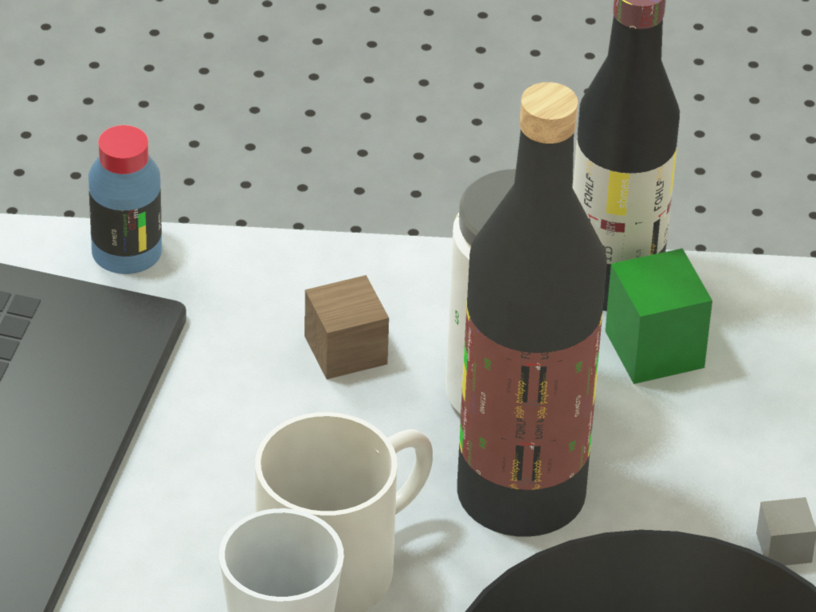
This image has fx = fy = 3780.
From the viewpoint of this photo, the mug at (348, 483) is 2.17 metres away.
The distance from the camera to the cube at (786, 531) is 2.16 metres.
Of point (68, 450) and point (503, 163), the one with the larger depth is point (503, 163).
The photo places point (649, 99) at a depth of 2.22 metres.
